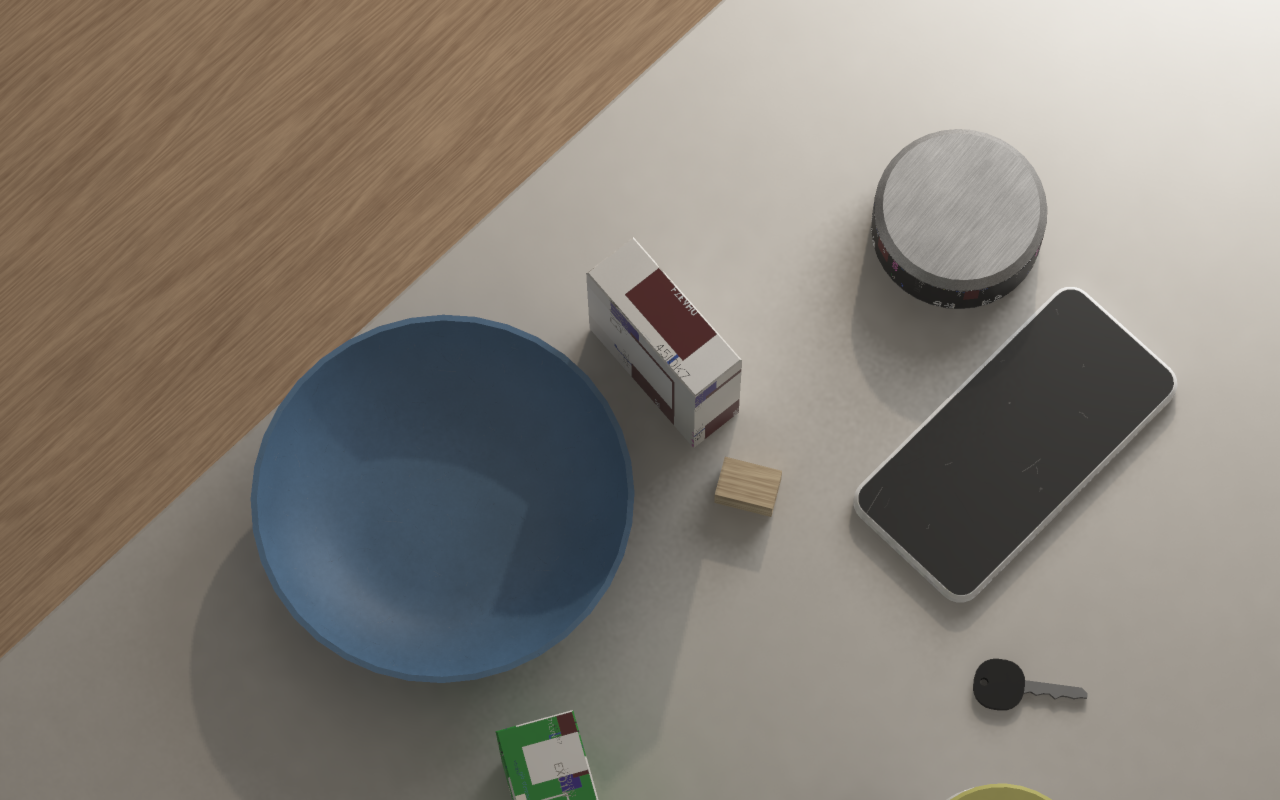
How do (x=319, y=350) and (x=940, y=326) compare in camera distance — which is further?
(x=319, y=350)

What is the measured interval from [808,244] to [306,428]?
26.7cm

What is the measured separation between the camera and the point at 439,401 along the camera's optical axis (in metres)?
1.722

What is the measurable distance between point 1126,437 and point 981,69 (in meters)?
0.208

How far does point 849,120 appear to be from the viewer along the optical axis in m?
1.775

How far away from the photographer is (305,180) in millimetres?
2491

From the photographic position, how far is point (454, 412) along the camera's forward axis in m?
1.723

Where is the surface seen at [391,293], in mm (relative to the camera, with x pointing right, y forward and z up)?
(-174, 2464, 75)

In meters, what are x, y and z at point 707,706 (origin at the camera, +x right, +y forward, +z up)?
(0.032, 1.681, -0.147)

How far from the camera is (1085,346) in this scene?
1728 mm

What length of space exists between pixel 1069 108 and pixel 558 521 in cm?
33.7

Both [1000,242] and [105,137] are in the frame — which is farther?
[105,137]

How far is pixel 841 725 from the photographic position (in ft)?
5.505

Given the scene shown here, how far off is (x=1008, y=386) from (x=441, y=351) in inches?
10.93

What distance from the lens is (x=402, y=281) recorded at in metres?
2.467

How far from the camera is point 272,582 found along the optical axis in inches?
65.51

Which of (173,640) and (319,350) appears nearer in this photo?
(173,640)
